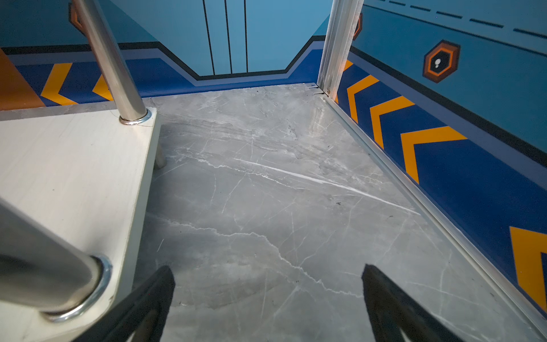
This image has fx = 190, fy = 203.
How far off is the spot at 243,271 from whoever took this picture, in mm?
172 mm
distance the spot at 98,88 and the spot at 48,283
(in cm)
42.3 cm
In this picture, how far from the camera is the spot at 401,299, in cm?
7.1 cm
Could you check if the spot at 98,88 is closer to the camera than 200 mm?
no
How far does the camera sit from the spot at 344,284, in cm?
16.8 cm
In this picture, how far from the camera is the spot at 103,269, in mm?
103 mm
